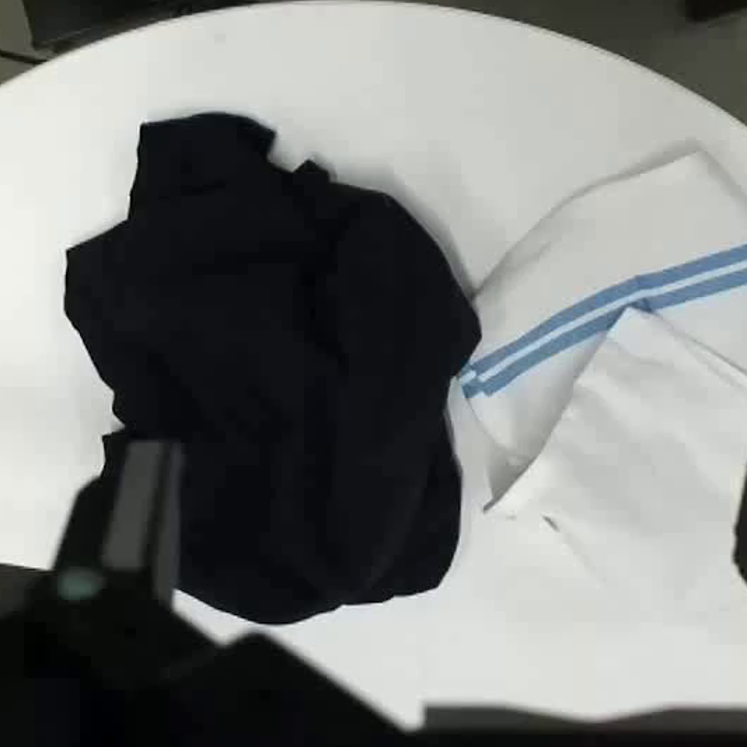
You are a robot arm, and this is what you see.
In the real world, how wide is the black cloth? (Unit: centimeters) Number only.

22.7

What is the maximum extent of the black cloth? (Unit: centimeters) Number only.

32.5

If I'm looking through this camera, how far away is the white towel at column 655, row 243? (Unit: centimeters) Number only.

63.6

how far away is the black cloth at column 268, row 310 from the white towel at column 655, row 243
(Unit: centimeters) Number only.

25.0

